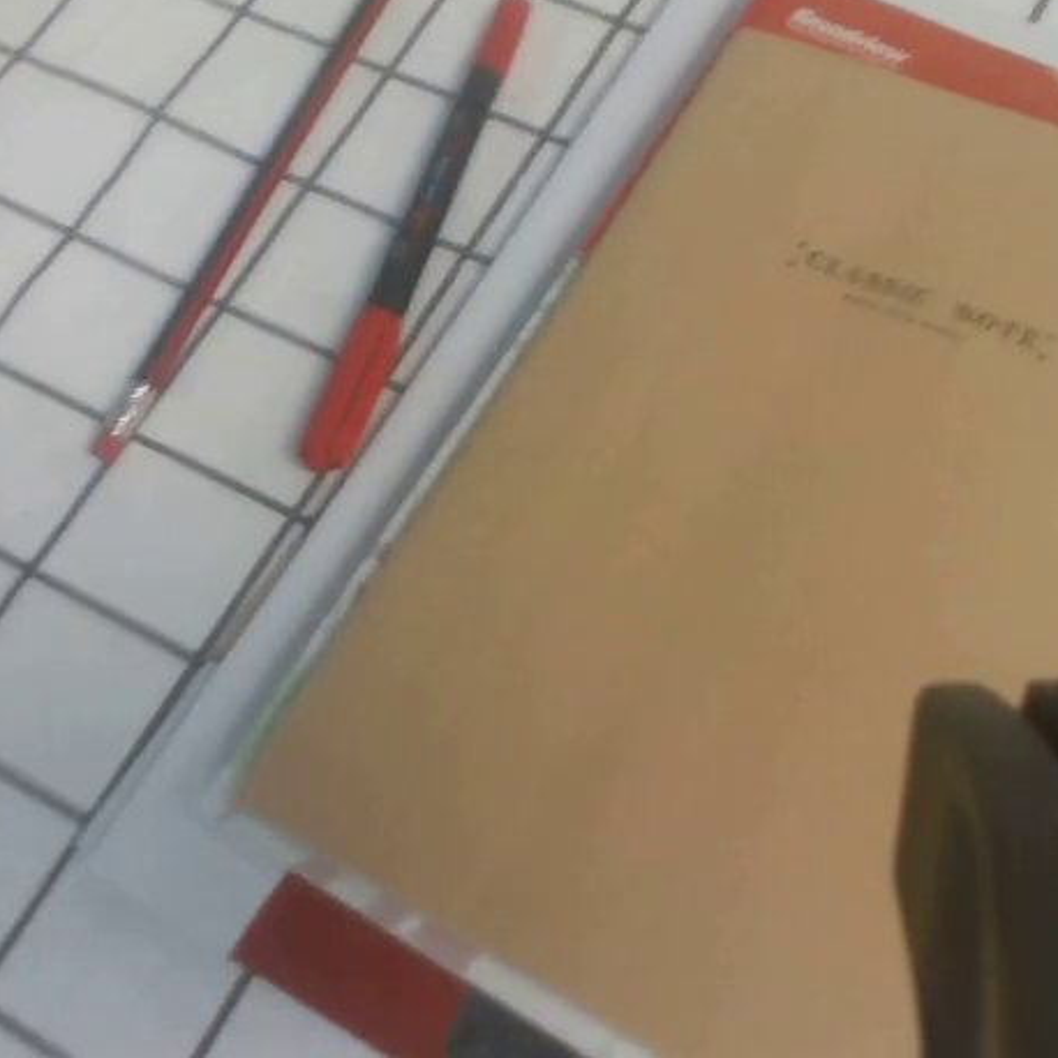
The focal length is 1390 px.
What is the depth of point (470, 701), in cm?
28.3
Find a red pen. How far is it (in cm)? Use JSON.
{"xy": [414, 241], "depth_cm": 35.2}
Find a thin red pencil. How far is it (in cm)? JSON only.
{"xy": [252, 202], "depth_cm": 36.6}
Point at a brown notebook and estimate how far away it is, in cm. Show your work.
Pixel: (726, 481)
Edges: (518, 365), (1035, 676)
Apparent span = √((1035 - 518)² + (676 - 365)²) = 603 px
Real span ≈ 12.6 cm
Depth = focal length · real span / apparent span = 1390 · 12.6 / 603 = 29.0 cm
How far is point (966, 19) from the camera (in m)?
0.364
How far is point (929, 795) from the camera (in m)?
0.109
